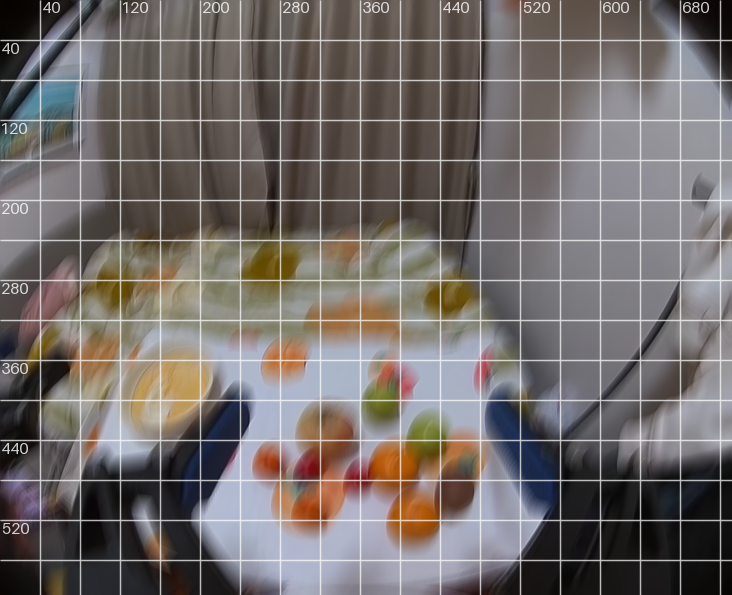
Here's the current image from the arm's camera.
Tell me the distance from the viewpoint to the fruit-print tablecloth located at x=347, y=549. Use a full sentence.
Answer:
The distance between the lens and the fruit-print tablecloth located at x=347, y=549 is 23.2 centimeters.
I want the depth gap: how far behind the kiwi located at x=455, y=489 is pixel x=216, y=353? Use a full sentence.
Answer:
The front-to-back separation from the kiwi located at x=455, y=489 back to pixel x=216, y=353 is 20.7 centimeters.
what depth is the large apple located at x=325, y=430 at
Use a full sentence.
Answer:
Relative to the camera, the large apple located at x=325, y=430 sits at a depth of 30.7 centimeters.
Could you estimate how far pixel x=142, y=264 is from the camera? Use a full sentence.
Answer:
The z-distance from the camera to pixel x=142, y=264 is 104.8 centimeters.
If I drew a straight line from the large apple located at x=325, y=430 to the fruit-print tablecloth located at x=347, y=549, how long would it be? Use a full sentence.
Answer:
Measured in 3D, the distance from the large apple located at x=325, y=430 to the fruit-print tablecloth located at x=347, y=549 is 15.0 centimeters.
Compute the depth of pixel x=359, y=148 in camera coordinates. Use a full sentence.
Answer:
Measured from the camera, pixel x=359, y=148 is 118.9 centimeters away.
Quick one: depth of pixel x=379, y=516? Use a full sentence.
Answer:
Looking through the camera, pixel x=379, y=516 is about 26.9 centimeters away.
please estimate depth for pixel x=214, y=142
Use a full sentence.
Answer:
The z-distance from the camera to pixel x=214, y=142 is 103.4 centimeters.
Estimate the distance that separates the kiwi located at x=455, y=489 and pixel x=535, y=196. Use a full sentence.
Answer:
As the crow flies, the kiwi located at x=455, y=489 to pixel x=535, y=196 is 98.0 centimeters.
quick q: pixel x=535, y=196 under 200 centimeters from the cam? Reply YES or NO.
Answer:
YES
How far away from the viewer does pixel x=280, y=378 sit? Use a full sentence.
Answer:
Seen from the camera, pixel x=280, y=378 lies at a depth of 44.1 centimeters.
